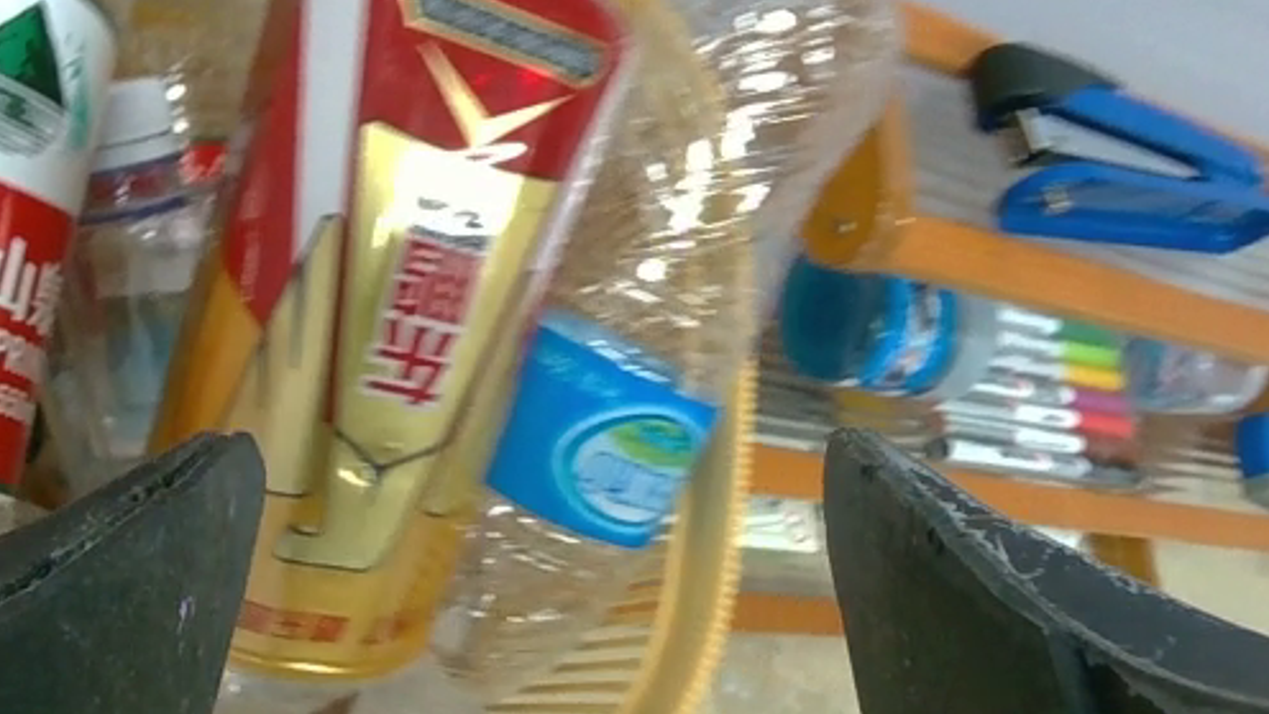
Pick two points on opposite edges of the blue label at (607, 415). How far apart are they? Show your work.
True size ≈ 4.2 cm
Endpoints: (554, 523), (639, 354)
Apparent size = sqrt((639 - 554)^2 + (523 - 354)^2) = 189 px
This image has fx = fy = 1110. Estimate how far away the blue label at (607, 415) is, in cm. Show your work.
Depth = focal length * true size / apparent size = 1110 * 4.2 / 189 = 24.7 cm
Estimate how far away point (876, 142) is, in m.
0.331
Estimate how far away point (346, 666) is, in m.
0.208
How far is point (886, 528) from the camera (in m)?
0.117
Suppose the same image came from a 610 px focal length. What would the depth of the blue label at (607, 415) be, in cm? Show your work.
Depth = focal length * true size / apparent size = 610 * 4.2 / 189 = 13.6 cm
